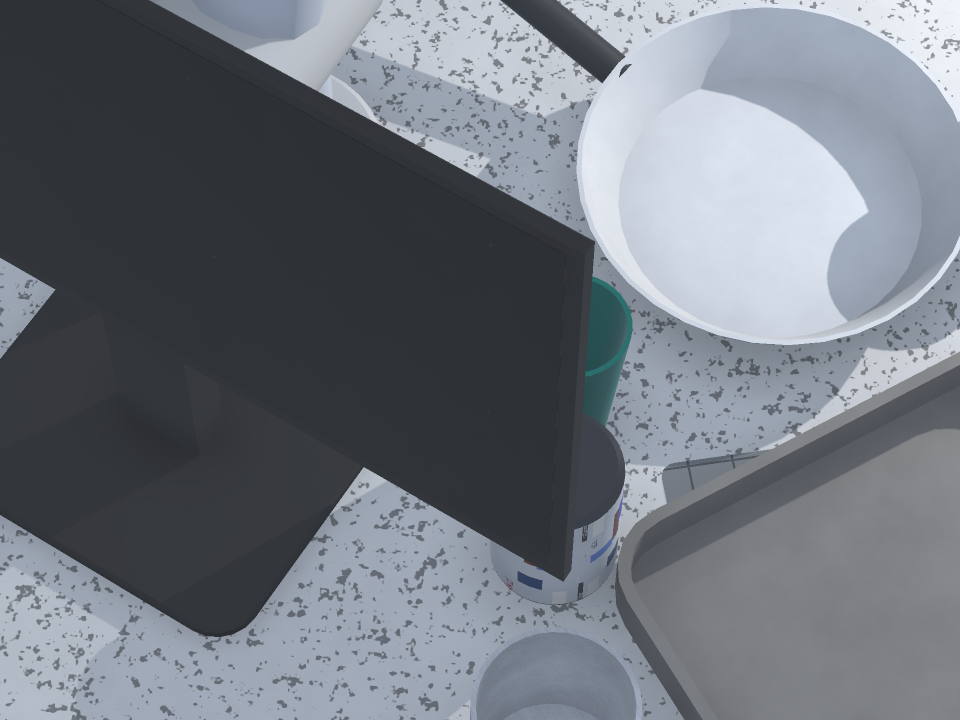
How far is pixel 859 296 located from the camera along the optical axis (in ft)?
6.032

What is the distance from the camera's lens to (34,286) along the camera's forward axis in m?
1.845

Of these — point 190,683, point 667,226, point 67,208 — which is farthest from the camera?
point 667,226

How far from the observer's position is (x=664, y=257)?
1851mm

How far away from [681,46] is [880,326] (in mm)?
216

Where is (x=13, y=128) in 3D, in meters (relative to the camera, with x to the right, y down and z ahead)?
(-0.233, -0.116, 1.526)

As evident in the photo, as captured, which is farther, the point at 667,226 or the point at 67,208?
the point at 667,226

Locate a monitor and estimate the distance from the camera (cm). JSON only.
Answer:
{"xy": [267, 303], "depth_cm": 152.0}

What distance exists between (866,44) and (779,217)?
123 millimetres

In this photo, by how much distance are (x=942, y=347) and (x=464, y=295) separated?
52.6 centimetres

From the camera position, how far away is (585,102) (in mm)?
1908

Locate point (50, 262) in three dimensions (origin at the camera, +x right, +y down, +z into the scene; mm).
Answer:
(-231, -52, 1642)

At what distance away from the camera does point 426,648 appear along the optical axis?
5.694 ft

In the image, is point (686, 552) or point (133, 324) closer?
point (133, 324)

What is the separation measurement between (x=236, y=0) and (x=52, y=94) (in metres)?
0.189

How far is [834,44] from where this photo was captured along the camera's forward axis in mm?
1892

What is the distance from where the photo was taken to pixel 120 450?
5.848ft

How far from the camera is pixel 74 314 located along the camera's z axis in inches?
71.84
